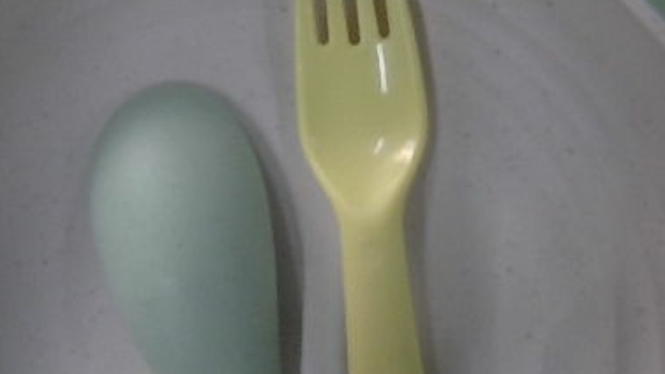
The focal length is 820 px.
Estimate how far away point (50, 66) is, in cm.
16.2
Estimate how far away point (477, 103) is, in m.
0.160
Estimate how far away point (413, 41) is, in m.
0.156
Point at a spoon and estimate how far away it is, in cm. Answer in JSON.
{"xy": [179, 198], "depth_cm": 15.5}
